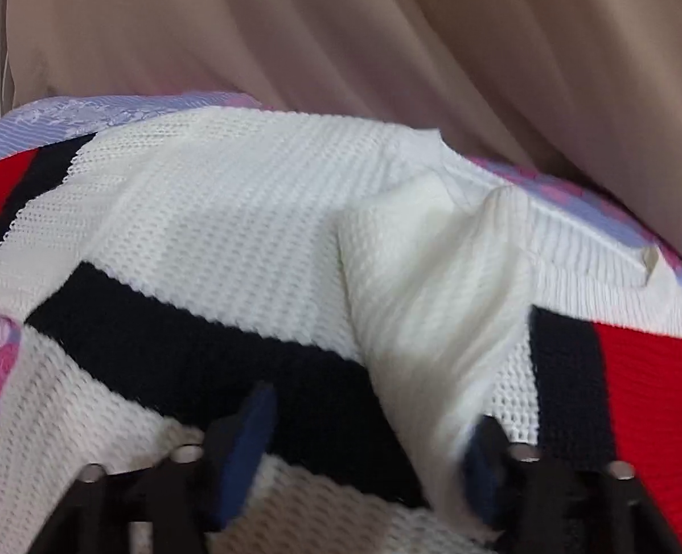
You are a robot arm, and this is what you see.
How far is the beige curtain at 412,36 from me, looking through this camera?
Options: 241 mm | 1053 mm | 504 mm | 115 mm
241 mm
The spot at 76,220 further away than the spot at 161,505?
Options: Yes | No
Yes
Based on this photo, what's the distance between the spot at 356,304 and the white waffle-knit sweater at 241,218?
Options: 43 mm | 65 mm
65 mm
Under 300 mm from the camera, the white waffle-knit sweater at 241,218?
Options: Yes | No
Yes
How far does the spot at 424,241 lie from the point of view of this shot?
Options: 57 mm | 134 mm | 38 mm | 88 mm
134 mm
